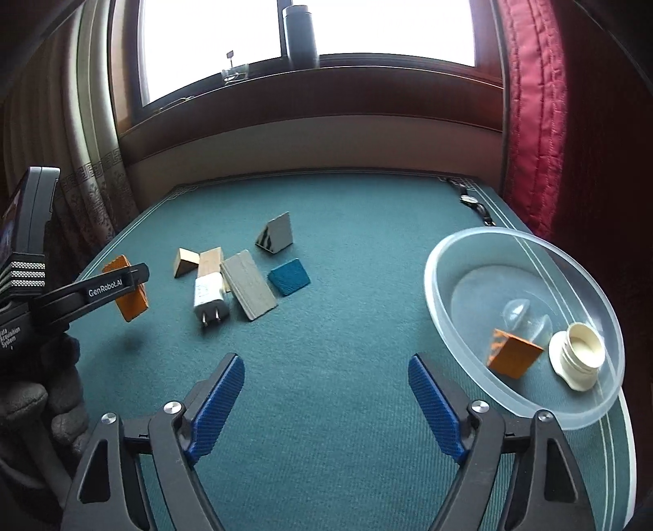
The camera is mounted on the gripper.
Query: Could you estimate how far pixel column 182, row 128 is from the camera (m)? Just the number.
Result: 0.463
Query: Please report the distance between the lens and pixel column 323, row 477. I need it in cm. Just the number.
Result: 11.7
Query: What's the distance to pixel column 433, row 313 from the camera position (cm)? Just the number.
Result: 16.2
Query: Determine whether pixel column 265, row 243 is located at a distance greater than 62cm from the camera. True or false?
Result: false
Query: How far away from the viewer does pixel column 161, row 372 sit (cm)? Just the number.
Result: 17.2
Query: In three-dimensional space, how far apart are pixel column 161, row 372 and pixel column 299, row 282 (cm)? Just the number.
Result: 15.4
